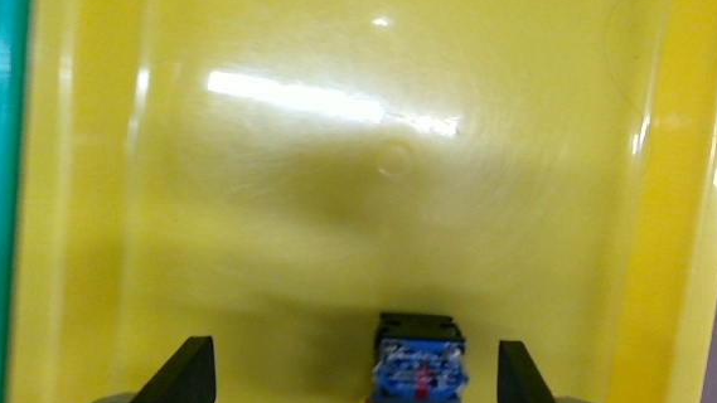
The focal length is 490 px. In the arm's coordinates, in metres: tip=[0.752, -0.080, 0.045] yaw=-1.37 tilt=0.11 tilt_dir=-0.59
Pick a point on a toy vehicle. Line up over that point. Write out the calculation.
Toy vehicle: at (416, 380)
Where the gripper would land: (358, 312)
Offset right in the image ≈ 0.021 m
Offset up in the image ≈ -0.019 m
Image right, in the arm's axes = (cos(yaw), sin(yaw)) = (cos(-1.37), sin(-1.37)) = (0.199, -0.980)
Image up, in the arm's axes = (-sin(yaw), cos(yaw)) = (0.980, 0.199)
Move = offset right * image right + offset up * image up = 0.021 * (0.199, -0.980) + (-0.019) * (0.980, 0.199) = (-0.014, -0.024) m
Target = tip + move = (0.752, -0.080) + (-0.014, -0.024) = (0.738, -0.104) m
Distance to move = sqrt((-0.014)^2 + (-0.024)^2) = 0.028 m
Lined up already (within 0.02 m)? 0.028 >= 0.02, so no
